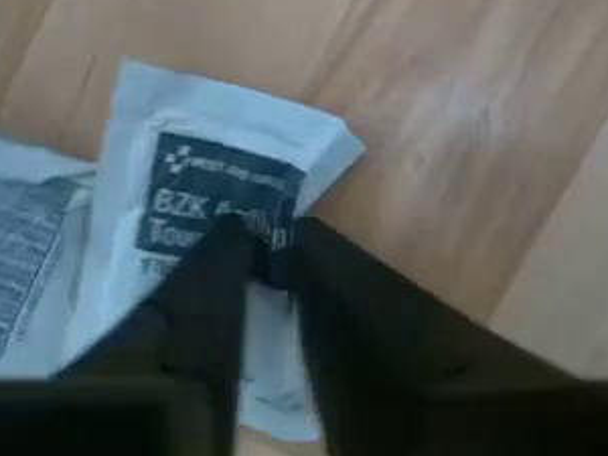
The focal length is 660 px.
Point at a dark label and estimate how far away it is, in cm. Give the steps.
Location: (213, 179)
Opposite edges: (148, 190), (292, 218)
Span in pixels = √((292 - 148)² + (218 - 190)²) = 147 px
True span ≈ 1.8 cm
Depth = focal length × true span / span in pixels = 660 × 1.8 / 147 = 8.1 cm
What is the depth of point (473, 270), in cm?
7.6
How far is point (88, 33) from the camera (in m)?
0.077
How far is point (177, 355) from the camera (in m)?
0.061
